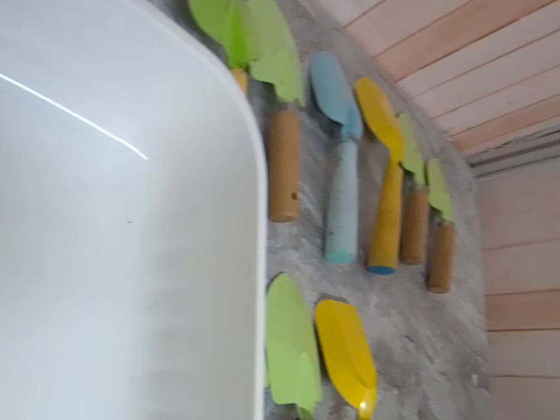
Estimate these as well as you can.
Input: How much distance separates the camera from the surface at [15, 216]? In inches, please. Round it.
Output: 7in
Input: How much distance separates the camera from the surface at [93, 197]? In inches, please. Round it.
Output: 8in
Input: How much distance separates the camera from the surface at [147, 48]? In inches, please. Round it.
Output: 8in
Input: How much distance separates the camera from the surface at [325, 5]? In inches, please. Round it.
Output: 21in
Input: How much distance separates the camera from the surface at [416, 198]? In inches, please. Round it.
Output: 22in
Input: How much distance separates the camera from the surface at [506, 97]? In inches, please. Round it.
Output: 29in
